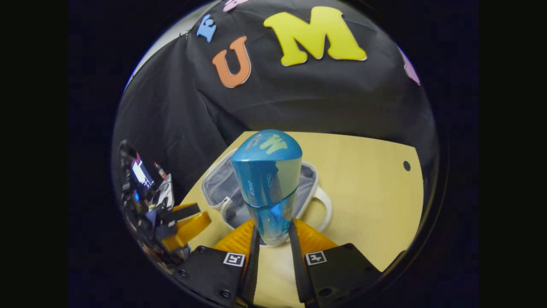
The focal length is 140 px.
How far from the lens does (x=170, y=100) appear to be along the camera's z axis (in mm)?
676

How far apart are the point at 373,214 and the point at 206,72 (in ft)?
3.635

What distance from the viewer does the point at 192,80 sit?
2.057 feet

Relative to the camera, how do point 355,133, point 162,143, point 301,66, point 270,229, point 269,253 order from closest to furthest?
point 270,229 → point 269,253 → point 301,66 → point 355,133 → point 162,143

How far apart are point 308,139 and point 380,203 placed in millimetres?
472

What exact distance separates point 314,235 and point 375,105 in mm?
553

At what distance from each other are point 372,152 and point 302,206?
1.238 ft

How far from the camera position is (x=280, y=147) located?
6.9 cm

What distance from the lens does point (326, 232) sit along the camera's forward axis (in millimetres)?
293

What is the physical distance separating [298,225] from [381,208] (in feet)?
1.120

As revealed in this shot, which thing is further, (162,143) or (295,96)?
(162,143)

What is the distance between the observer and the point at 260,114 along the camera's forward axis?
2.478 feet

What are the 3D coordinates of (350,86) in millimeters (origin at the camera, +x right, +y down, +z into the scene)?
(289, -303, 383)

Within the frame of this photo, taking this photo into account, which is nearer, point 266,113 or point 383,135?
point 383,135

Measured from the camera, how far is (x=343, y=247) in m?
0.069

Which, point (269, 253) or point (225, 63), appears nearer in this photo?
point (269, 253)

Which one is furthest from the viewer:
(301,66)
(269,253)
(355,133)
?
(355,133)

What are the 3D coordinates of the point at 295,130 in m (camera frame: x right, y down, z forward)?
(0.120, -0.167, 0.745)

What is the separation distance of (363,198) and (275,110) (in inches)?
24.06

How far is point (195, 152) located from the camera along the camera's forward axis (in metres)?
0.878

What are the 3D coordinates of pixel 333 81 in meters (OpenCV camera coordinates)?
(0.227, -0.332, 0.407)

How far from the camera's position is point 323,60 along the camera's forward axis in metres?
0.360

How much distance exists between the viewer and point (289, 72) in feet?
1.568
